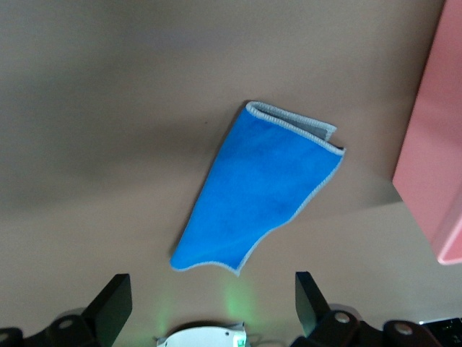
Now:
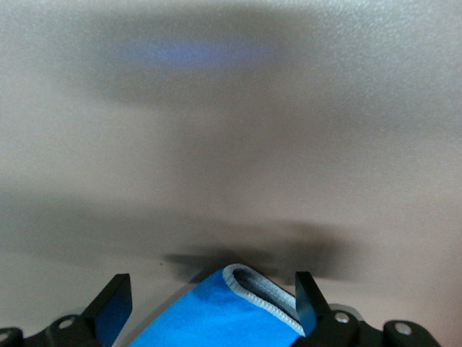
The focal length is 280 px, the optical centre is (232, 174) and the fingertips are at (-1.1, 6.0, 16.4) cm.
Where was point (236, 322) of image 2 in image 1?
[263, 142]
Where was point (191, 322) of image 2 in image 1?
[237, 148]
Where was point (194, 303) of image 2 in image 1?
[235, 135]
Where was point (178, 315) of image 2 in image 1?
[228, 149]
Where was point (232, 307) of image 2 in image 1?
[258, 127]
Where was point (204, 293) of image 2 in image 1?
[239, 125]
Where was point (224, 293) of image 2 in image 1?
[251, 120]
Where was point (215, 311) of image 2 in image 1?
[249, 133]
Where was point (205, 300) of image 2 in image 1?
[241, 129]
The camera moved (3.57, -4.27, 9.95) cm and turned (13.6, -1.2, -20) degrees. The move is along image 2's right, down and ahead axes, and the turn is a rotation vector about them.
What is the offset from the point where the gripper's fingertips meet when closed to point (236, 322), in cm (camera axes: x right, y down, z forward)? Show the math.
Same point in image 1: (263, 142)
Lens distortion: small
With the camera's turn undone = (263, 142) rotated by (-13.6, 1.2, 20) degrees = (267, 221)
Disparity in y = 221 - 322 = -101 px
Pixels from centre = 221 - 174 = 47 px
Depth = (focal length * move down - pixels from centre * move ahead) / disparity = (280 * (-4.27) - 47 * 9.95) / (-101) = (-1195.6 - 467.65) / (-101) = -1663.25 / (-101) = 16.5 cm
Right of the camera = (x - centre x) * depth / focal length = (236 - 232) * 16.5 / 280 = 0.2 cm
Down from the camera = (y - centre y) * depth / focal length = (322 - 174) * 16.5 / 280 = 8.7 cm
From the fingertips = (right, down, depth) - fingertips = (0.2, 8.7, 16.5) - (-1.1, 6.0, 16.4) = (1.3, 2.7, 0.1) cm
Between the fingers? no
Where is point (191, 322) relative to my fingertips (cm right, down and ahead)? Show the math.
Same point in image 1: (237, 148)
Lens distortion: small
With the camera's turn undone = (237, 148) rotated by (-13.6, 1.2, 20) degrees = (240, 218)
Disparity in y = 218 - 322 = -104 px
Pixels from centre = 218 - 174 = 44 px
Depth = (focal length * move down - pixels from centre * move ahead) / disparity = (280 * (-4.27) - 44 * 9.95) / (-104) = (-1195.6 - 437.8) / (-104) = -1633.4 / (-104) = 15.7 cm
Right of the camera = (x - centre x) * depth / focal length = (191 - 232) * 15.7 / 280 = -2.3 cm
Down from the camera = (y - centre y) * depth / focal length = (322 - 174) * 15.7 / 280 = 8.3 cm
From the fingertips = (right, down, depth) - fingertips = (-2.3, 8.3, 15.7) - (-1.1, 6.0, 16.4) = (-1.2, 2.3, -0.7) cm
Between the fingers? no
